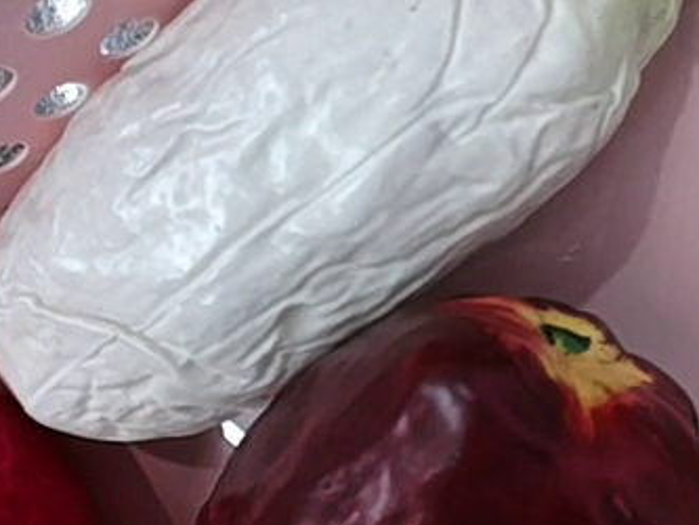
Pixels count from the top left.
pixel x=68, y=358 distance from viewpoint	9.8 centimetres.
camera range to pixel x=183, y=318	8.9 centimetres.
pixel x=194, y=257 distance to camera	8.5 centimetres.
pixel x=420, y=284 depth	9.0 centimetres.
